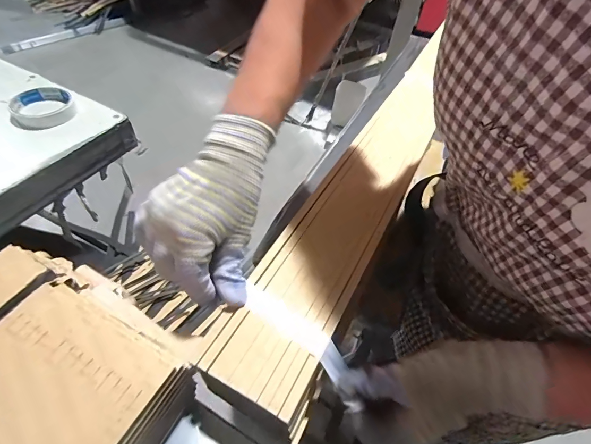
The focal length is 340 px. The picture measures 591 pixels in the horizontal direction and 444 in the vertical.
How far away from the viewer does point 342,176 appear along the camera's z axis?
38.3 centimetres

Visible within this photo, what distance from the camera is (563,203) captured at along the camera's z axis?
0.190m

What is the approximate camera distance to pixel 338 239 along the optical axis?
13.19 inches

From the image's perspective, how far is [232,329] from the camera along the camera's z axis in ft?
0.880

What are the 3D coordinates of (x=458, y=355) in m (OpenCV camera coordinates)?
(0.125, 0.102, 0.262)

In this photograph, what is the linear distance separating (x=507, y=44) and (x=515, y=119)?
0.134 feet

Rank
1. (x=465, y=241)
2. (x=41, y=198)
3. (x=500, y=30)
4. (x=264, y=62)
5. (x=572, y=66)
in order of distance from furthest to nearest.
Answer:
(x=41, y=198)
(x=465, y=241)
(x=264, y=62)
(x=500, y=30)
(x=572, y=66)

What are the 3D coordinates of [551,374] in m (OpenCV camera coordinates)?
(0.180, 0.107, 0.241)

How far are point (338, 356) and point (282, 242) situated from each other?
11.2cm

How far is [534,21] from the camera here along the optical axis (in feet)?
0.569

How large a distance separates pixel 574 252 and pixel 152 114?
2247 millimetres

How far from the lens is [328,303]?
0.937ft

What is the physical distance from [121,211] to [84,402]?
1.361m

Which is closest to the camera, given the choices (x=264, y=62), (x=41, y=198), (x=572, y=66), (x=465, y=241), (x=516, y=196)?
(x=572, y=66)

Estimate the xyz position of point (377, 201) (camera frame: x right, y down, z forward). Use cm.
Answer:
(8.7, -2.2, 36.7)

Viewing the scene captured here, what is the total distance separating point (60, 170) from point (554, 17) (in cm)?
53.9

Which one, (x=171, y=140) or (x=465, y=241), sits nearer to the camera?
(x=465, y=241)

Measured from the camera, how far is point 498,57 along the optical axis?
19.6 cm

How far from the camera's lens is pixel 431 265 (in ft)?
1.400

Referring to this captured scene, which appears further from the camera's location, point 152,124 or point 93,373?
point 152,124

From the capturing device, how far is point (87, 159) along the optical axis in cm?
50.1

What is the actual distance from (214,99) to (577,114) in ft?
7.402
